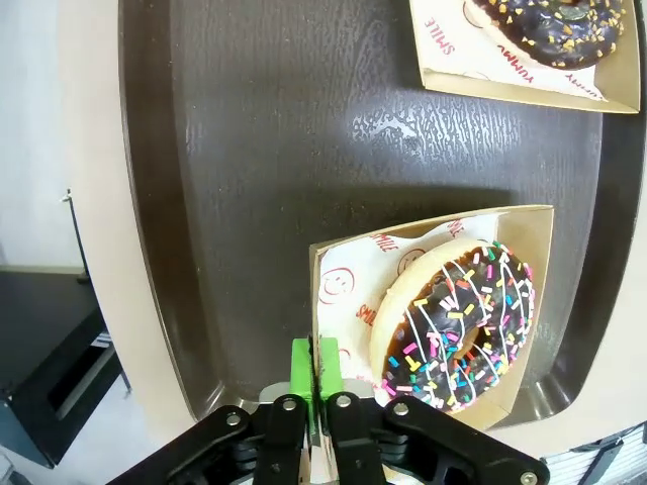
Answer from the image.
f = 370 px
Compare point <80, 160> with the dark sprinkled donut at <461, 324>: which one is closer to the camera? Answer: the dark sprinkled donut at <461, 324>
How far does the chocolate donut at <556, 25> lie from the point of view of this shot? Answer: 4.6 inches
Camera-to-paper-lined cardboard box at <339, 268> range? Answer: 6.0 inches
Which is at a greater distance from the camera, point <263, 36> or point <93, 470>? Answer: point <93, 470>
